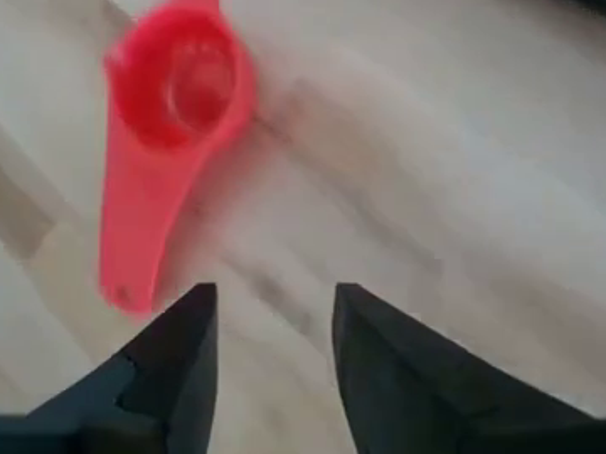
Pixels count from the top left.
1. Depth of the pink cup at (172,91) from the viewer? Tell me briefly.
About 23.3 centimeters from the camera.
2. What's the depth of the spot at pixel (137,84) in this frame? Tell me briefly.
Maybe 22.2 centimeters.
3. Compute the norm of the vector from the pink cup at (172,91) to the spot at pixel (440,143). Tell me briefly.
Looks like 11.3 centimeters.
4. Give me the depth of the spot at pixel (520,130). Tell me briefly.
20.9 centimeters, roughly.
